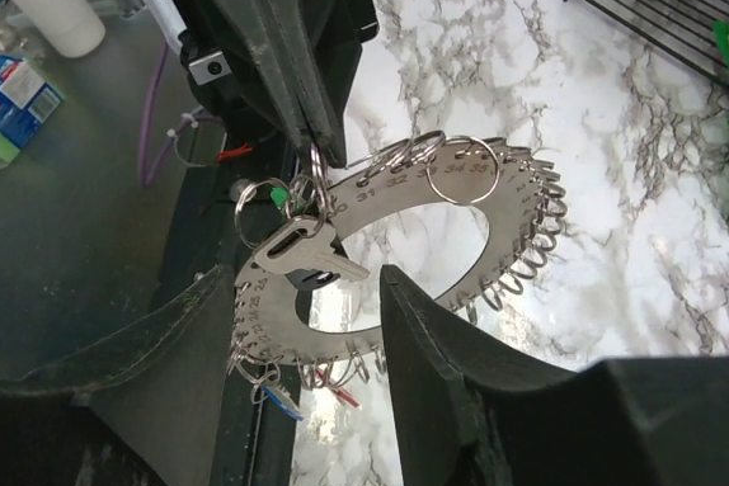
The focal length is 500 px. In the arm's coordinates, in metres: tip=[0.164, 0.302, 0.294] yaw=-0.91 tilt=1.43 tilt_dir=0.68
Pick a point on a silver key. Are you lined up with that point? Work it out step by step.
Silver key: pixel (304, 249)
Where the gripper would land if it went straight down: (349, 352)
Offset right in the image ≈ -0.001 m
Offset up in the image ≈ 0.008 m
Image right, in the arm's axes = (cos(yaw), sin(yaw)) = (cos(-0.91), sin(-0.91)) = (0.614, -0.790)
Image up, in the arm's axes = (-sin(yaw), cos(yaw)) = (0.790, 0.614)
Move = offset right × image right + offset up × image up = -0.001 × (0.614, -0.790) + 0.008 × (0.790, 0.614) = (0.006, 0.006) m
Goal = tip + move = (0.164, 0.302) + (0.006, 0.006) = (0.170, 0.308) m
Length of the move = √(0.006² + 0.006²) = 0.008 m
Lined up (within 0.02 m)? 0.008 < 0.02, so yes
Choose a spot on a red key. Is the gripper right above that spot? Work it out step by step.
Red key: pixel (343, 394)
Where the gripper would land if it went straight down: (349, 352)
Offset right in the image ≈ -0.036 m
Offset up in the image ≈ 0.024 m, ignoring height (the point only appears below the landing spot because of the viewpoint)
Image right, in the arm's axes = (cos(yaw), sin(yaw)) = (cos(-0.91), sin(-0.91)) = (0.614, -0.790)
Image up, in the arm's axes = (-sin(yaw), cos(yaw)) = (0.790, 0.614)
Move = offset right × image right + offset up × image up = -0.036 × (0.614, -0.790) + 0.024 × (0.790, 0.614) = (-0.003, 0.043) m
Goal = tip + move = (0.164, 0.302) + (-0.003, 0.043) = (0.161, 0.345) m
Length of the move = √((-0.003)² + 0.043²) = 0.043 m
Lined up (within 0.02 m)? 0.043 ≥ 0.02, so no
